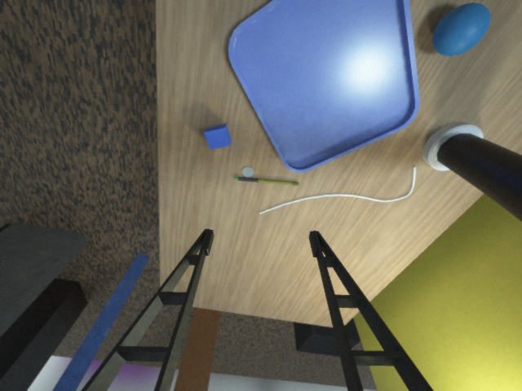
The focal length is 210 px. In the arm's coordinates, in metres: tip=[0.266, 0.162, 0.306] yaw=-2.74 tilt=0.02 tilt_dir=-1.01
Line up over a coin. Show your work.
Coin: pixel (248, 172)
Spot straight below the gripper: (263, 121)
Gap right in the image ≈ -0.030 m
Gap up in the image ≈ -0.108 m
Image right, in the arm's axes = (cos(yaw), sin(yaw)) = (cos(-2.74), sin(-2.74)) = (-0.920, -0.391)
Image up, in the arm's axes = (-sin(yaw), cos(yaw)) = (0.391, -0.920)
Move = gap right × image right + gap up × image up = -0.030 × (-0.920, -0.391) + (-0.108) × (0.391, -0.920) = (-0.015, 0.111) m
Target = tip + move = (0.266, 0.162) + (-0.015, 0.111) = (0.251, 0.273) m
Length of the move = √((-0.015)² + 0.111²) = 0.112 m
Already lined up (within 0.02 m)? 0.112 ≥ 0.02, so no
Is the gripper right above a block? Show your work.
Block: pixel (218, 136)
Spot straight below the gripper: (263, 121)
Gap right in the image ≈ -0.080 m
Gap up in the image ≈ -0.024 m
Image right, in the arm's axes = (cos(yaw), sin(yaw)) = (cos(-2.74), sin(-2.74)) = (-0.920, -0.391)
Image up, in the arm's axes = (-sin(yaw), cos(yaw)) = (0.391, -0.920)
Move = gap right × image right + gap up × image up = -0.080 × (-0.920, -0.391) + (-0.024) × (0.391, -0.920) = (0.064, 0.053) m
Target = tip + move = (0.266, 0.162) + (0.064, 0.053) = (0.330, 0.215) m
Length of the move = √(0.064² + 0.053²) = 0.083 m
Lined up (within 0.02 m)? 0.083 ≥ 0.02, so no
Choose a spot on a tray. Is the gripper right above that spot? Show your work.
Tray: pixel (328, 75)
Spot straight below the gripper: (263, 121)
Gap right in the image ≈ 0.103 m
Gap up in the image ≈ 0.071 m
Image right, in the arm's axes = (cos(yaw), sin(yaw)) = (cos(-2.74), sin(-2.74)) = (-0.920, -0.391)
Image up, in the arm's axes = (-sin(yaw), cos(yaw)) = (0.391, -0.920)
Move = gap right × image right + gap up × image up = 0.103 × (-0.920, -0.391) + 0.071 × (0.391, -0.920) = (-0.067, -0.106) m
Target = tip + move = (0.266, 0.162) + (-0.067, -0.106) = (0.199, 0.056) m
Length of the move = √((-0.067)² + (-0.106)²) = 0.125 m
Lined up (within 0.02 m)? 0.125 ≥ 0.02, so no
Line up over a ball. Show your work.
Ball: pixel (461, 29)
Spot straight below the gripper: (263, 121)
Gap right in the image ≈ 0.247 m
Gap up in the image ≈ 0.128 m
Image right, in the arm's axes = (cos(yaw), sin(yaw)) = (cos(-2.74), sin(-2.74)) = (-0.920, -0.391)
Image up, in the arm's axes = (-sin(yaw), cos(yaw)) = (0.391, -0.920)
Move = gap right × image right + gap up × image up = 0.247 × (-0.920, -0.391) + 0.128 × (0.391, -0.920) = (-0.177, -0.214) m
Target = tip + move = (0.266, 0.162) + (-0.177, -0.214) = (0.089, -0.052) m
Length of the move = √((-0.177)² + (-0.214)²) = 0.278 m
Already lined up (within 0.02 m)? 0.278 ≥ 0.02, so no
